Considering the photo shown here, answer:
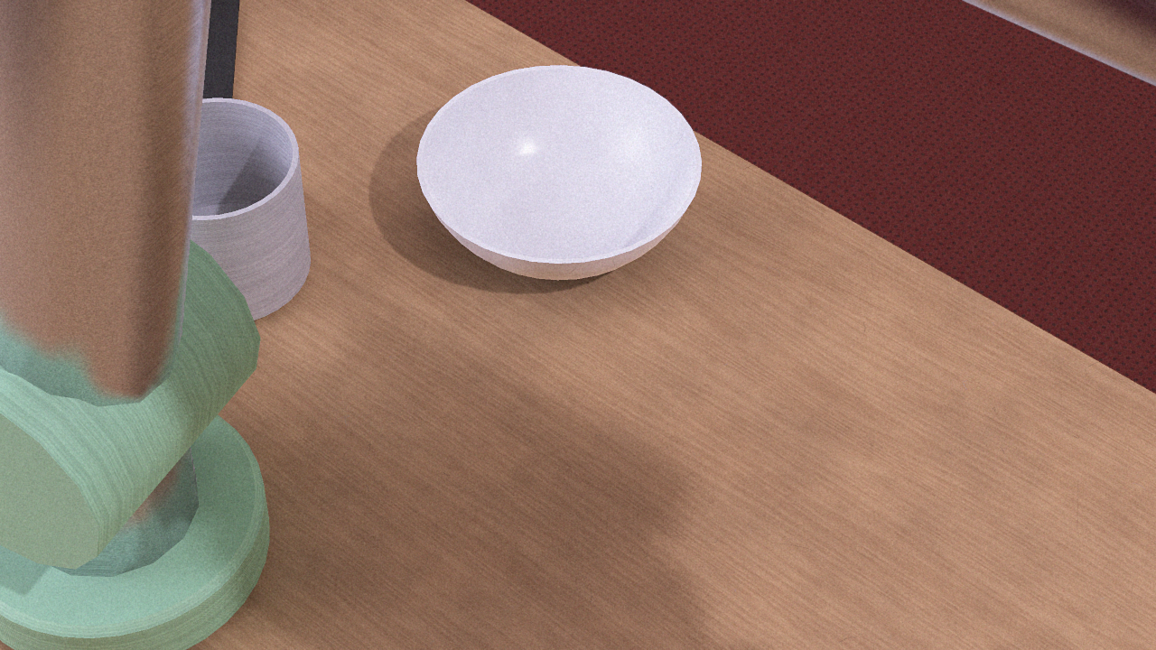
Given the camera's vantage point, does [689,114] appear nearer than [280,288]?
No

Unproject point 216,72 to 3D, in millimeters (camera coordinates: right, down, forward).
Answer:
(-209, -146, 1255)

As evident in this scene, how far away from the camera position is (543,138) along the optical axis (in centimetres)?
120.3

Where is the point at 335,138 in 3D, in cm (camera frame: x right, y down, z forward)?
(-13.7, -10.5, 122.3)

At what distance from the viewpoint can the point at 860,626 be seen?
3.308 ft

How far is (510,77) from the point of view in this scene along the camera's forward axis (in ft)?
3.90

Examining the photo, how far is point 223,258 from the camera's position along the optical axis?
42.82 inches

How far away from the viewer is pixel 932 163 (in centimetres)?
229.9

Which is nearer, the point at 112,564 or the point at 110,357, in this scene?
the point at 110,357

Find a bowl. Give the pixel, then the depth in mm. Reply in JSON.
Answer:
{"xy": [559, 170], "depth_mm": 1201}

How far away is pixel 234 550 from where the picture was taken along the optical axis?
0.99 m

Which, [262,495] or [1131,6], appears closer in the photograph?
[1131,6]

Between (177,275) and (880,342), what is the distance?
1.369 ft

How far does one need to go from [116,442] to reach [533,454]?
9.82 inches

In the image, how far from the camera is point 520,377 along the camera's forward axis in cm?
110.7

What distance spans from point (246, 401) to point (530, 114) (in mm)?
235

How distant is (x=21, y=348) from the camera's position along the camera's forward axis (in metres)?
0.86

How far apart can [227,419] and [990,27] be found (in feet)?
5.10
